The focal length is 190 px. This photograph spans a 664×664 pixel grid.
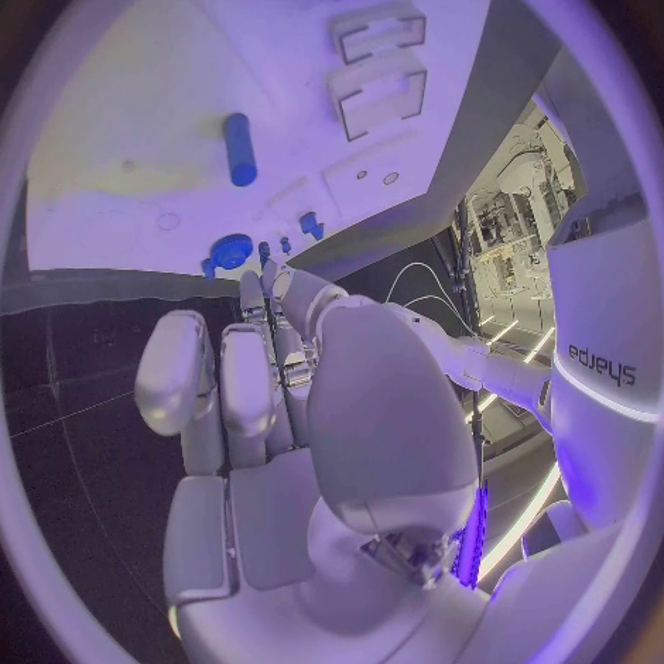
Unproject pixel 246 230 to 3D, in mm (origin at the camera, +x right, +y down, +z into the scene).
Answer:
(-114, -108, 225)

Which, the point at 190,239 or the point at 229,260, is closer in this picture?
the point at 190,239

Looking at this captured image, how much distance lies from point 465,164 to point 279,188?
0.997ft

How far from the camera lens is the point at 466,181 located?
288mm

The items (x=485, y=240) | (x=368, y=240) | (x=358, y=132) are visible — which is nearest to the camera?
(x=358, y=132)

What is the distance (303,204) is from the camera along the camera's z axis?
21.6 centimetres

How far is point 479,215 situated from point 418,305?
10.112 ft

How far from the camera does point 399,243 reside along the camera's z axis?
1.935ft

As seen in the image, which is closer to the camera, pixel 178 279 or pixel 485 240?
pixel 178 279

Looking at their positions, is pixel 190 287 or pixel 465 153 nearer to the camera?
pixel 465 153

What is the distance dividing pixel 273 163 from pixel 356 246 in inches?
14.01

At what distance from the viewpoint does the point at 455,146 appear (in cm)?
18.1

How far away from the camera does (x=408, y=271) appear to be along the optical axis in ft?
2.36

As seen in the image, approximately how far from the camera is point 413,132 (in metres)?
0.15

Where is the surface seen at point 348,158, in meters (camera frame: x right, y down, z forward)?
(0.017, -0.144, 0.167)

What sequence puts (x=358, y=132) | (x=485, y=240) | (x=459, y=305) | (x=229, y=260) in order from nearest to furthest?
(x=358, y=132) < (x=229, y=260) < (x=459, y=305) < (x=485, y=240)

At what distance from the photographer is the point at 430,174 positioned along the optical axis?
9.37 inches

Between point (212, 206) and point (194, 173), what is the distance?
1.97 inches

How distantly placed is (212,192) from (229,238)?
8.1cm

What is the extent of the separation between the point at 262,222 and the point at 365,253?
1.312ft

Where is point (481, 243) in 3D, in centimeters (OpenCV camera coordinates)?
(233.2, -110.3, 232.6)

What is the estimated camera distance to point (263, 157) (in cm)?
13.1

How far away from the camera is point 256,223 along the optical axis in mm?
220
